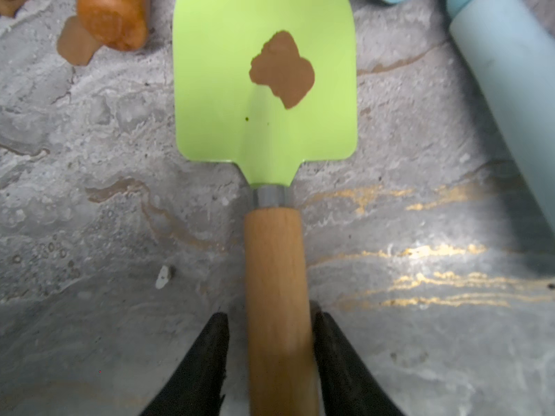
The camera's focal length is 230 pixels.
Say the depth of the lime-green trowel at (219, 89).
(A) 3.8 in
(B) 12.2 in
(C) 6.8 in
Answer: A
How far would I have to move to get from the spot at pixel (450, 34) to the lime-green trowel at (219, 89) in a straight line?
(A) 7.6 in
(B) 15.8 in
(C) 3.7 in
(D) 1.8 in
Answer: C
Range to the spot at pixel (76, 37)?
(A) 7.5 in
(B) 4.2 in
Answer: B
how far the spot at pixel (430, 375) from the spot at pixel (99, 46)
(A) 2.5 in
(B) 1.4 in
(C) 7.7 in
(D) 4.4 in
Answer: C
From this vantage point, how far off is the spot at pixel (450, 34)?
(A) 14.1 in
(B) 3.5 in
(C) 1.8 in
(D) 7.1 in
Answer: B
How far back from the lens is the spot at pixel (513, 375)?
(A) 2.3 in
(B) 3.6 in
(C) 5.7 in
(D) 1.4 in
Answer: B
What's the range from the camera to the spot at pixel (430, 375)?
(A) 3.7 in
(B) 6.0 in
Answer: A
